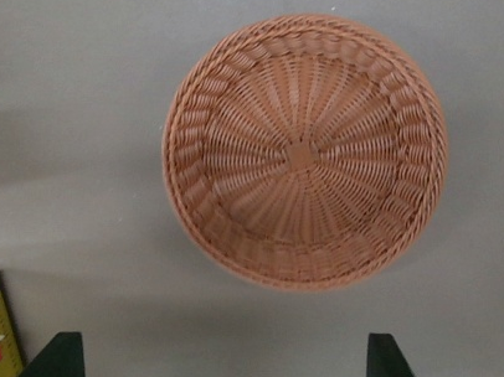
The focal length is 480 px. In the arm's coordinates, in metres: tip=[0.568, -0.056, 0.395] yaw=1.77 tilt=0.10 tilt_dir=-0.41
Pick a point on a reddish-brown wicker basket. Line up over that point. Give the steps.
Reddish-brown wicker basket: pixel (304, 141)
Where the gripper would land: (272, 147)
Offset right in the picture ≈ 0.035 m
Offset up in the picture ≈ 0.007 m
Picture right, in the arm's axes = (cos(yaw), sin(yaw)) = (cos(1.77), sin(1.77)) = (-0.198, 0.980)
Picture up, in the arm's axes = (-sin(yaw), cos(yaw)) = (-0.980, -0.198)
Move = offset right × picture right + offset up × picture up = 0.035 × (-0.198, 0.980) + 0.007 × (-0.980, -0.198) = (-0.014, 0.033) m
New position = tip + move = (0.568, -0.056) + (-0.014, 0.033) = (0.554, -0.023) m
Length of the move = √((-0.014)² + 0.033²) = 0.036 m
Lined up already (within 0.02 m)? 0.036 ≥ 0.02, so no
